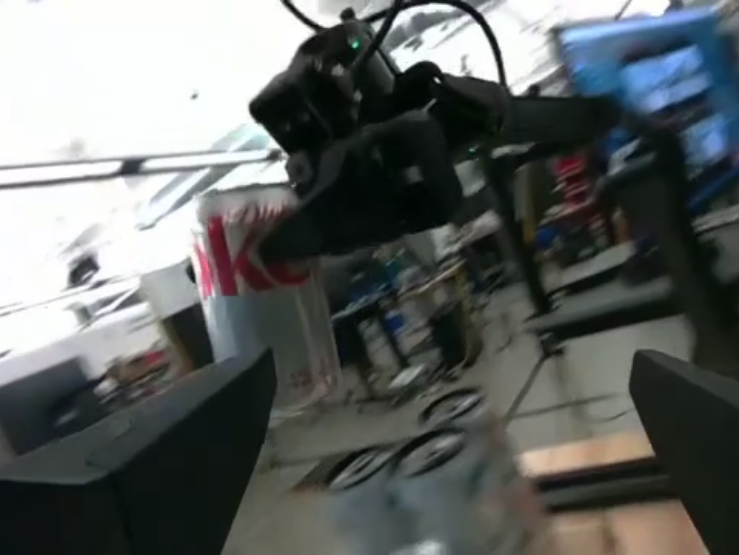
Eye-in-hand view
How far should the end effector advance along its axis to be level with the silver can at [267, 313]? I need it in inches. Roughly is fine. 5
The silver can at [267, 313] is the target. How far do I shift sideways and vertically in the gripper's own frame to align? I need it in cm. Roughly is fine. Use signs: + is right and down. (-8, 5)
